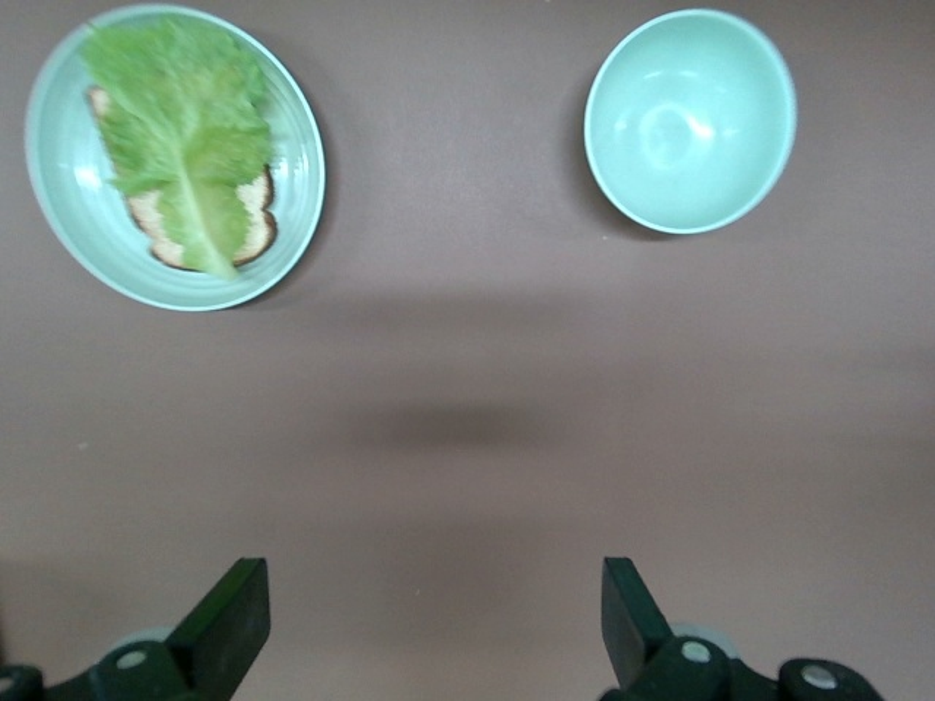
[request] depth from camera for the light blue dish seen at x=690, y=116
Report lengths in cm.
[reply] Approximately 39.5 cm.
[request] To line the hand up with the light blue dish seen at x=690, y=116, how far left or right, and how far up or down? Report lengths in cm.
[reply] Jog 16.3 cm to the right and 21.0 cm up.
